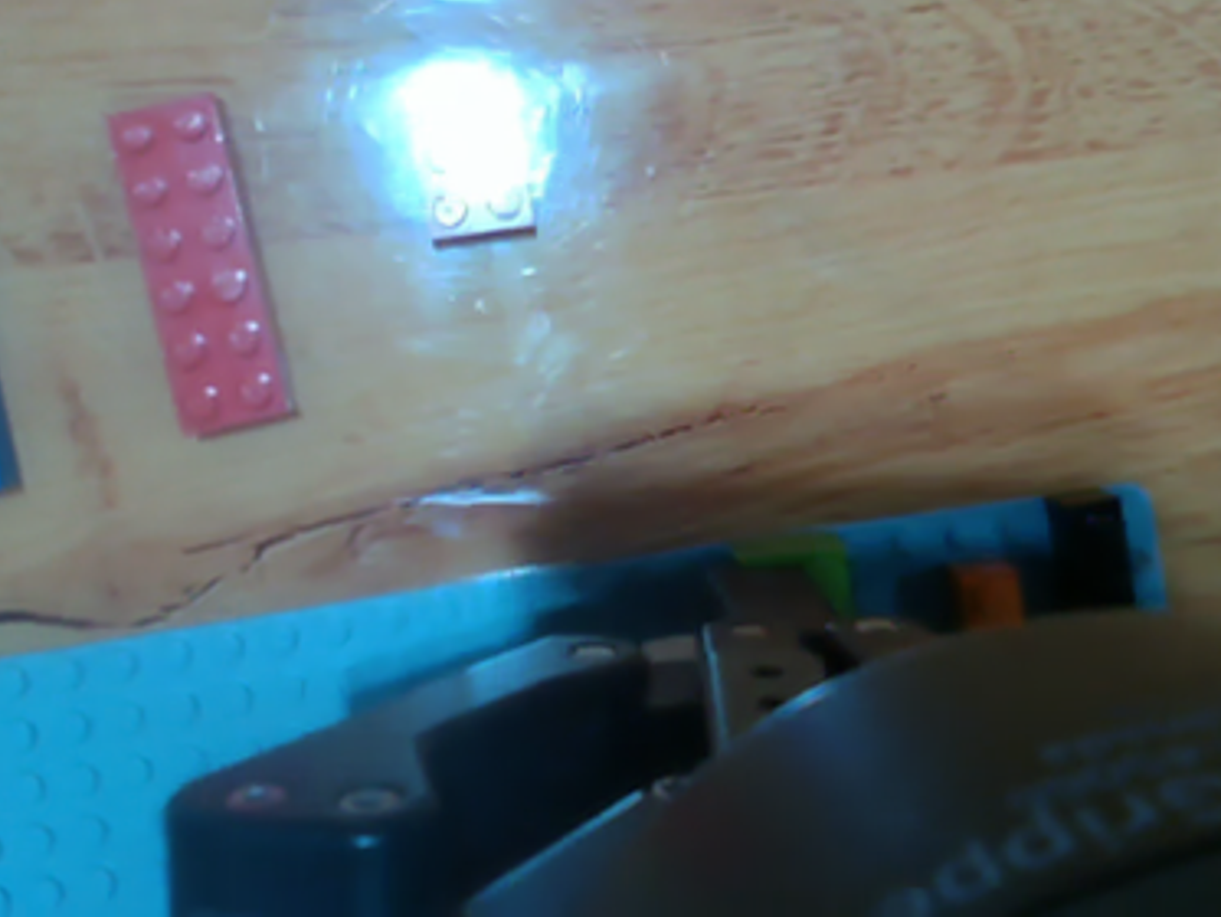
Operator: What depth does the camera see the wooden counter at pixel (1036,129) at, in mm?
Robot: ~227 mm
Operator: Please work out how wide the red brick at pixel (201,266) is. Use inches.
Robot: ~0.7 in
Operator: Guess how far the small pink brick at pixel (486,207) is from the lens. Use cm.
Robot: ~22.2 cm
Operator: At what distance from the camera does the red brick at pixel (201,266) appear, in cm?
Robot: ~21.7 cm
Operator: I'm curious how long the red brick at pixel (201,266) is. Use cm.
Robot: ~4.9 cm
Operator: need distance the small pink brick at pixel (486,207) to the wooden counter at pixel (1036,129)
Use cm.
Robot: ~8.5 cm
